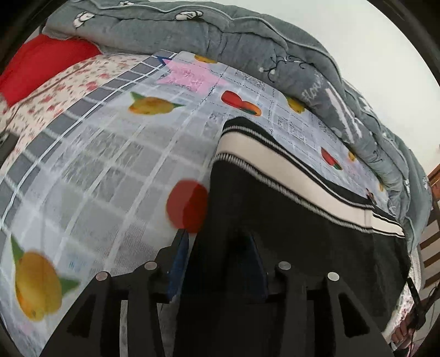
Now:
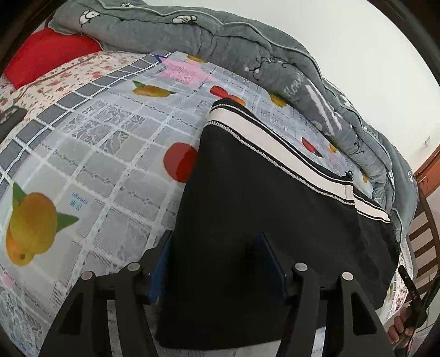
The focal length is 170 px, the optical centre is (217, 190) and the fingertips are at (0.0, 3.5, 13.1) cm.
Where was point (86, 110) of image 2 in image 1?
[76, 140]
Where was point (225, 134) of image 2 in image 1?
[240, 171]
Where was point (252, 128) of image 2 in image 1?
[271, 157]
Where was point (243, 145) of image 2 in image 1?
[261, 183]
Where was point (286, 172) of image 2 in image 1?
[306, 206]
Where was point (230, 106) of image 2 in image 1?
[245, 129]
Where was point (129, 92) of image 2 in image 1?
[125, 111]
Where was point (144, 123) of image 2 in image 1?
[143, 154]
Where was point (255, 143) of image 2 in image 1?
[273, 177]
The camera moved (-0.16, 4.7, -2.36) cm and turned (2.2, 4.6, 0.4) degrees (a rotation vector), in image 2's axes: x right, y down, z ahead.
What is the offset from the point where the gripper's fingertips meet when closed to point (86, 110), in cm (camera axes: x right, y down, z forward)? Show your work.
Match in image 1: (76, 140)
Lens distortion: too large to triangulate
Depth by eye ≈ 14.1 cm
Right of the camera ≈ -15.7 cm
Down from the camera ≈ -9.6 cm
Offset = (right, down, depth) − fingertips = (-15.7, -9.6, 14.1) − (0.0, 3.5, 13.1) = (-15.7, -13.1, 1.0) cm
Between the fingers? no
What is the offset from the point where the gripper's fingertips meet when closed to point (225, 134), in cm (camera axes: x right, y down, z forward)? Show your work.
Match in image 1: (240, 171)
Lens distortion: small
Without the rotation = (240, 171) rotated by (-2.2, -4.6, -0.4) degrees = (226, 178)
Parallax in y = 178 − 134 = 44 px
Pixels from centre = 178 − 190 = -12 px
Depth = (focal length × move down − pixels from centre × move ahead) / parallax = (170 × 4.7 − (-12) × (-2.36)) / 44 = (799 − 28.32) / 44 = 770.68 / 44 = 17.5 cm
Right of the camera ≈ 0.9 cm
Down from the camera ≈ -6.0 cm
Offset = (right, down, depth) − fingertips = (0.9, -6.0, 17.5) − (0.0, 3.5, 13.1) = (0.9, -9.5, 4.4) cm
Between the fingers? no
